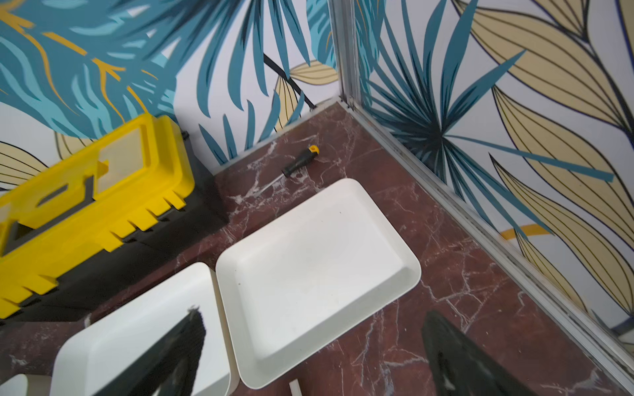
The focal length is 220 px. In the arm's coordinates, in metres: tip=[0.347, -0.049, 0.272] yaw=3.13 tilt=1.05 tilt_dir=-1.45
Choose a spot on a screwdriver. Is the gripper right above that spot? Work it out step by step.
Screwdriver: at (300, 161)
Where the gripper would land: (354, 340)
Error right in the image ~ -0.080 m
Error up in the image ~ 0.294 m
Image right, in the arm's axes = (cos(yaw), sin(yaw)) = (cos(3.13), sin(3.13)) = (-1.000, 0.012)
Image up, in the arm's axes = (-sin(yaw), cos(yaw)) = (-0.012, -1.000)
Move = error right * image right + error up * image up = -0.080 * (-1.000, 0.012) + 0.294 * (-0.012, -1.000) = (0.076, -0.295) m
New position = tip + move = (0.347, -0.049) + (0.076, -0.295) = (0.423, -0.344) m
Distance to move = sqrt(0.076**2 + (-0.295)**2) = 0.305 m
Lined up (within 0.02 m)? 0.305 >= 0.02, so no
